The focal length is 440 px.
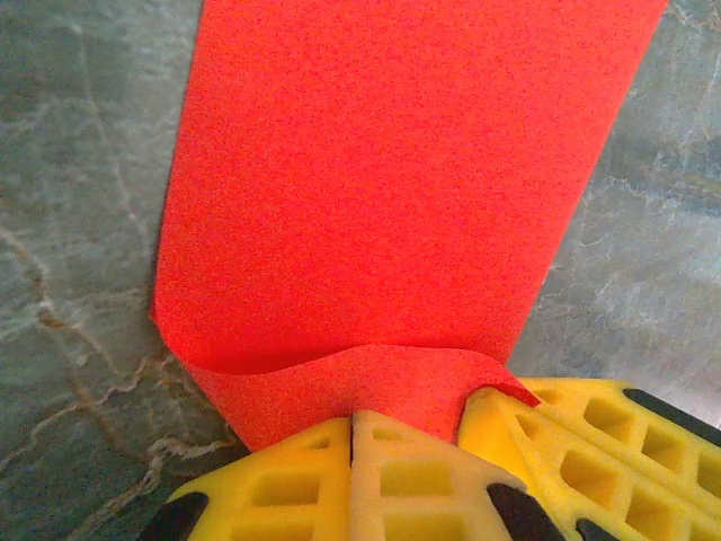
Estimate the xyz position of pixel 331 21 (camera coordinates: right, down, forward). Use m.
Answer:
(-0.003, -0.036, 0.063)

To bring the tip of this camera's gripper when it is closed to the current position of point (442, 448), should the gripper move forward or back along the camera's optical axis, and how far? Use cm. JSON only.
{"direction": "back", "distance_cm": 2.0}

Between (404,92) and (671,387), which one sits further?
(671,387)

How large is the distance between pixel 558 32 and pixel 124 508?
0.395 ft

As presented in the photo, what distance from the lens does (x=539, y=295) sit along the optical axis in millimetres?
127

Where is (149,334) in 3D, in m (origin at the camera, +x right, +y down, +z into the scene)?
(-0.029, 0.009, 0.062)

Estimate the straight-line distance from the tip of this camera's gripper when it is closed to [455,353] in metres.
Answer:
0.029

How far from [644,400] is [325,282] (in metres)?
0.092

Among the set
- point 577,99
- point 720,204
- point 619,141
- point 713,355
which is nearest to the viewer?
point 577,99

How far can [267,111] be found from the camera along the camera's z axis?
0.062 meters

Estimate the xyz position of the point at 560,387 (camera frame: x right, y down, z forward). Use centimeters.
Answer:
(5.2, 2.9, 11.2)

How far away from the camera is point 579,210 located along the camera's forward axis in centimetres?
12.6

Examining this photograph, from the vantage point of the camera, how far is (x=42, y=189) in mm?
49

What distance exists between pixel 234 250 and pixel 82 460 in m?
0.036

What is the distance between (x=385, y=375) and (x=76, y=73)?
0.073 m

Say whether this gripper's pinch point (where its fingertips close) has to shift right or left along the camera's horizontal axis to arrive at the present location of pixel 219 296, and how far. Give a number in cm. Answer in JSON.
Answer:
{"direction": "left", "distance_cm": 2.2}

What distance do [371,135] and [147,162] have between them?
0.116 feet

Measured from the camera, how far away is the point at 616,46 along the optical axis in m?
0.108

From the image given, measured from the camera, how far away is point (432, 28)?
0.242 ft

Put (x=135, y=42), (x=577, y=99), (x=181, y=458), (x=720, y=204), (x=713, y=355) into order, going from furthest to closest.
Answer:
1. (x=713, y=355)
2. (x=720, y=204)
3. (x=577, y=99)
4. (x=181, y=458)
5. (x=135, y=42)

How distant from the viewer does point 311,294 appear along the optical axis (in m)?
0.077

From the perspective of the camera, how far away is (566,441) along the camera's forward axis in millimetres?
96

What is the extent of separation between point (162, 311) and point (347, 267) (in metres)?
0.032

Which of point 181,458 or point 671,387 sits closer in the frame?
point 181,458

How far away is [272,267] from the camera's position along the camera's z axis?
0.231 feet

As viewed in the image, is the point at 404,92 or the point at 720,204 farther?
the point at 720,204

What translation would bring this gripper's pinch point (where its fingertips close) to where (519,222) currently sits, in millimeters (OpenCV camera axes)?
(38, -46, 12)
